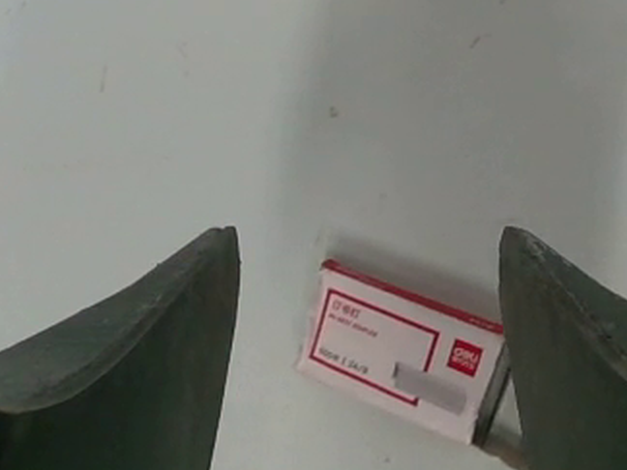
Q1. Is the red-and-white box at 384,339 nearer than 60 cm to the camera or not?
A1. yep

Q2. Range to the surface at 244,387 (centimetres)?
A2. 29.4 cm

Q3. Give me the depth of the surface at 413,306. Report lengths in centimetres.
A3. 25.3 cm

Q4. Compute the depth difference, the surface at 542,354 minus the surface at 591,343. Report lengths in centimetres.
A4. 2.3 cm

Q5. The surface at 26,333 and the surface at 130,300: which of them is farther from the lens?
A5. the surface at 26,333

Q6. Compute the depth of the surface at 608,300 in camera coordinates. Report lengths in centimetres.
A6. 10.0 cm

